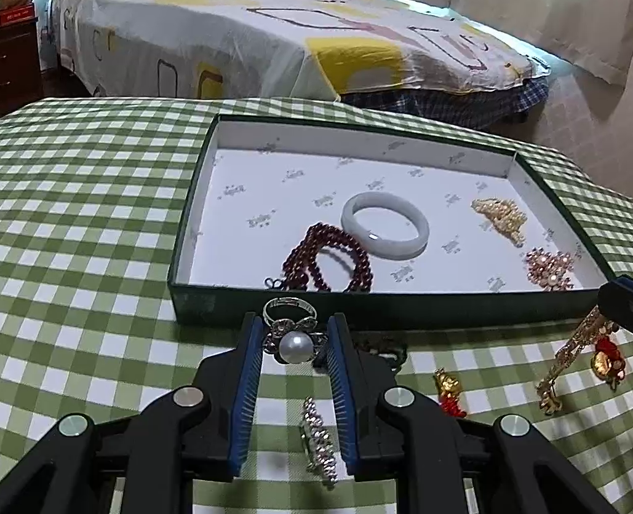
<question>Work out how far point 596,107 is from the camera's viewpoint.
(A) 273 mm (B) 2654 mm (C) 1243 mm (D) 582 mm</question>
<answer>(C) 1243 mm</answer>
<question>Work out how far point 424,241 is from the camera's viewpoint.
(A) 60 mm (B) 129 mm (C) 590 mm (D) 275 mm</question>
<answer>(D) 275 mm</answer>
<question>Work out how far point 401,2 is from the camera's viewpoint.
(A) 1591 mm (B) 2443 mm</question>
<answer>(A) 1591 mm</answer>
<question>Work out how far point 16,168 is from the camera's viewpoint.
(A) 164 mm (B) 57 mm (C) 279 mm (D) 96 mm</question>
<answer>(C) 279 mm</answer>
